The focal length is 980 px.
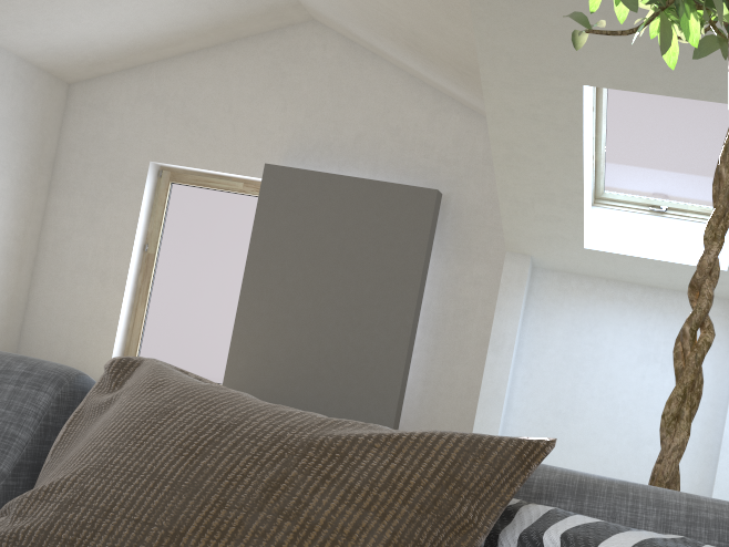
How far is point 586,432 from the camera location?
291 inches

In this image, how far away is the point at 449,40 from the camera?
683cm

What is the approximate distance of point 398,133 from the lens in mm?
9032

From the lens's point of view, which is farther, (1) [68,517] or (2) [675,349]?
(2) [675,349]

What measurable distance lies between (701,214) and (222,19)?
4.65 m

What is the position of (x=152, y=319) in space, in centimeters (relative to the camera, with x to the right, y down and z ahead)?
(-202, 45, 974)

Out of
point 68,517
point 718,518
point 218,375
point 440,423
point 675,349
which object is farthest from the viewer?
point 218,375

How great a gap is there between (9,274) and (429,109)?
4184 millimetres

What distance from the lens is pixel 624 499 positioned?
103cm

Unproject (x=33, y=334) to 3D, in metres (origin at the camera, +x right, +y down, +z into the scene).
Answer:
(-3.14, 0.60, 9.84)

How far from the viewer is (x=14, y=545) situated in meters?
0.94

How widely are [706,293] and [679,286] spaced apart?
610 centimetres

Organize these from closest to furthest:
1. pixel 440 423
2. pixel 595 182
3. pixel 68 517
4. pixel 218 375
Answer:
pixel 68 517
pixel 595 182
pixel 440 423
pixel 218 375

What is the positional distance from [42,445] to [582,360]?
660cm

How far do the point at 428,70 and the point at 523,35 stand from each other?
299 cm

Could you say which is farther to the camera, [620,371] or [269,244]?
[269,244]

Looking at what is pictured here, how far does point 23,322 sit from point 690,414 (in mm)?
9247

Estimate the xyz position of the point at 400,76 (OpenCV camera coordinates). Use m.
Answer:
(0.34, -1.77, 9.10)

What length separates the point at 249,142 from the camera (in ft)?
31.0

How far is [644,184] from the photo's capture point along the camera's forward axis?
6.92 metres

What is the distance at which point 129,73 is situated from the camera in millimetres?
9892

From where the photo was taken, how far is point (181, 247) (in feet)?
32.0

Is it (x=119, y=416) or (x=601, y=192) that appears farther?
(x=601, y=192)
